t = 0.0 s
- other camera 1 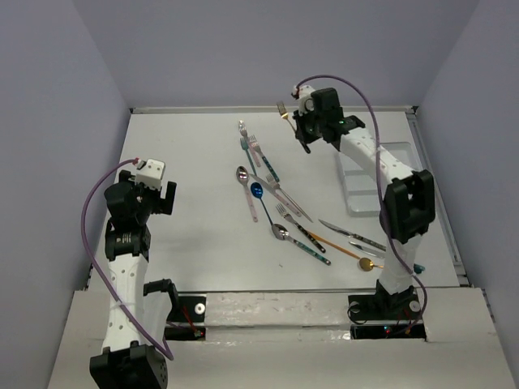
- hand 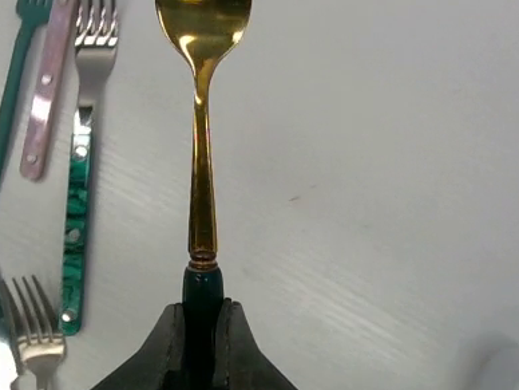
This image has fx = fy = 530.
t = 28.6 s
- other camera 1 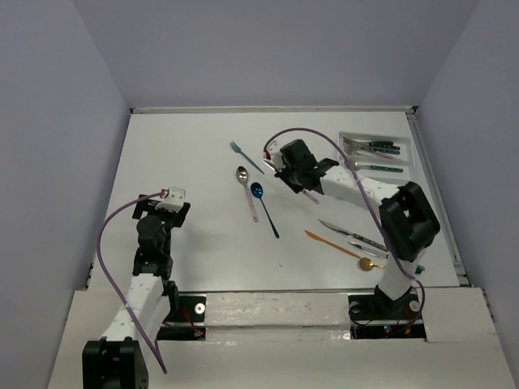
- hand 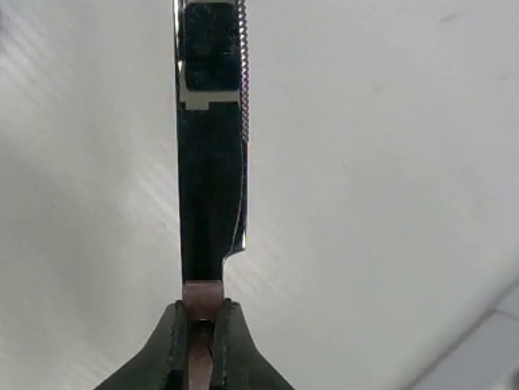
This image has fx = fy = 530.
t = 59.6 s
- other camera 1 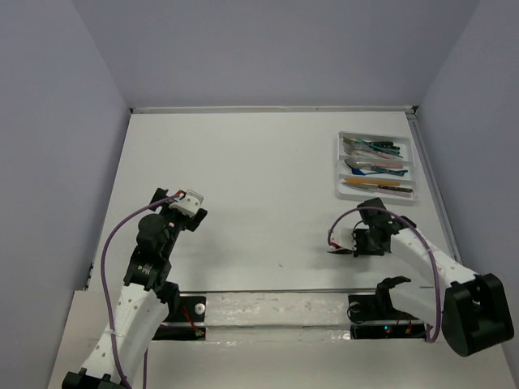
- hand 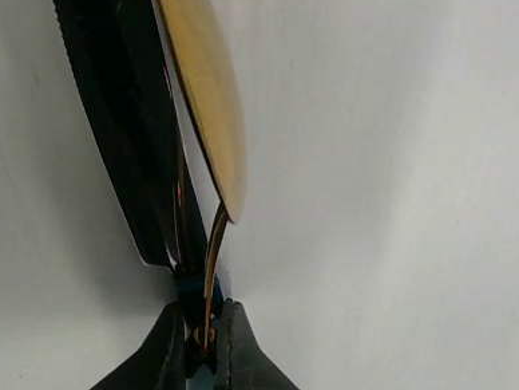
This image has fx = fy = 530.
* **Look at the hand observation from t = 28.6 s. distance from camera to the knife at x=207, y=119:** 11 cm
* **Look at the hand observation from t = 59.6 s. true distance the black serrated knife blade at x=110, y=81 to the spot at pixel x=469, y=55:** 7 cm
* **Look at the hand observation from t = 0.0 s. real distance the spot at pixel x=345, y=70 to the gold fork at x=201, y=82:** 19 cm
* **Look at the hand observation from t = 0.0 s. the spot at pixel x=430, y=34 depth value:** 31 cm
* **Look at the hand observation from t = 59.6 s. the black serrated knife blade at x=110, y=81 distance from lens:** 9 cm
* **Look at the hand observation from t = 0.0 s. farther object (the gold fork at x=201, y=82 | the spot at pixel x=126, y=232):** The spot at pixel x=126, y=232
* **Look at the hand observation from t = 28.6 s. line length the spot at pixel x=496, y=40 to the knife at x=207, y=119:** 20 cm
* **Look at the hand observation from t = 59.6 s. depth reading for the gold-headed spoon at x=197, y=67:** 10 cm
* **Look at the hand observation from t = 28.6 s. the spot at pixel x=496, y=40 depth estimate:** 26 cm
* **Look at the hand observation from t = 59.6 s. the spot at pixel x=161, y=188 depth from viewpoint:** 11 cm
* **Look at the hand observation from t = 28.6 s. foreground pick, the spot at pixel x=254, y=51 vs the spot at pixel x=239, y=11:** The spot at pixel x=239, y=11
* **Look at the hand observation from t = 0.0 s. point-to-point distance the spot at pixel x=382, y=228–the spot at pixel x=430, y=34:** 11 cm
